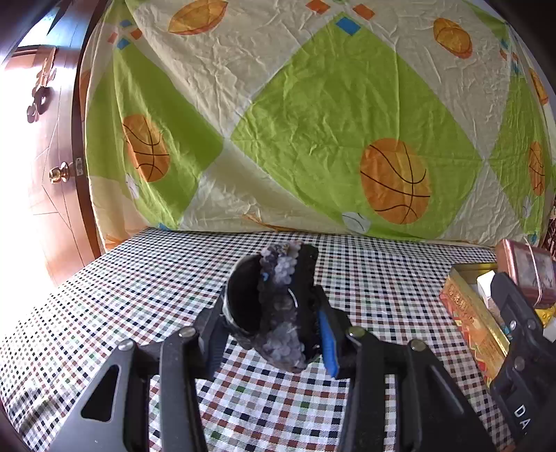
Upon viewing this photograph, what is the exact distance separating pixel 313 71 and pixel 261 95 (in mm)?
101

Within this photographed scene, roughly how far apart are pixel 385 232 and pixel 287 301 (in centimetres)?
37.8

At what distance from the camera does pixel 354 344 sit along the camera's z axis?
6.9 cm

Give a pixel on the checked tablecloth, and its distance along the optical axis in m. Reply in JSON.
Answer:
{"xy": [174, 279], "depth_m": 0.299}

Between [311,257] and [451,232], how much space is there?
1.424ft

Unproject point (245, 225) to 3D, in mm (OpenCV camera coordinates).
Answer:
(-53, -26, 440)

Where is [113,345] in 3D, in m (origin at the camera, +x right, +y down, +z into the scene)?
(-0.179, 0.122, 0.167)

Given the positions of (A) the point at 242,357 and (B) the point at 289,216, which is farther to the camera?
(B) the point at 289,216

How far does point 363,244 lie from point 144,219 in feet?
1.684

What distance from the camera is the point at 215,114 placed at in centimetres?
34.3

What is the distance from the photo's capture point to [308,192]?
38.7 centimetres

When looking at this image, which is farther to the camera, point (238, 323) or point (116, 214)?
point (116, 214)

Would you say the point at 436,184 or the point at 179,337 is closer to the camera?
the point at 179,337

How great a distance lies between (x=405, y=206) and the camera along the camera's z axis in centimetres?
34.2

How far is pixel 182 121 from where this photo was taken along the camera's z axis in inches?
14.09

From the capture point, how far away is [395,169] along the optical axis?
320mm

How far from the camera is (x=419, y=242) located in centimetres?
38.6

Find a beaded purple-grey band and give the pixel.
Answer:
(278, 298)

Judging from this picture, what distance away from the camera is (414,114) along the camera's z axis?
0.270 meters
